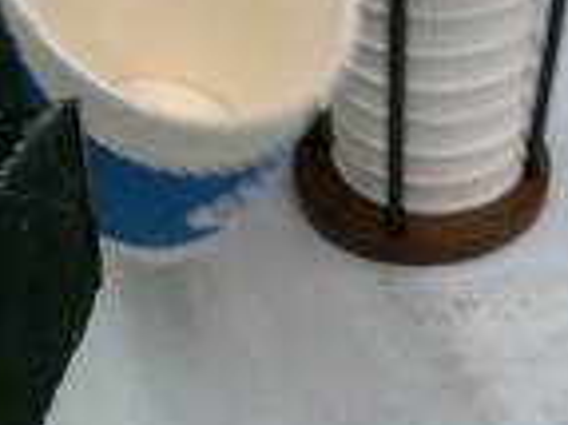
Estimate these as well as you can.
Prompt: Checking: how far is point x=97, y=371 from my camera right now?
A. 302 millimeters
B. 439 millimeters
Response: A

Prompt: depth of point x=514, y=299
A. 60 millimeters
B. 179 millimeters
C. 103 millimeters
D. 309 millimeters
Response: D

Prompt: closest to cam between point x=339, y=228 and point x=208, y=415?
A. point x=339, y=228
B. point x=208, y=415
Response: B

Prompt: how about point x=411, y=395, is it farther than 100 millimeters from the camera
A. Yes
B. No
Response: A

Prompt: Is point x=419, y=260 in excess of 150 millimeters from the lens?
A. Yes
B. No
Response: A

Prompt: Compute the depth of point x=359, y=423 in camera coordinates.
A. 277 millimeters
B. 134 millimeters
Response: A

Prompt: How long would a straight line from point x=208, y=415 to point x=419, y=260 be?
A. 97 millimeters
B. 152 millimeters
Response: A

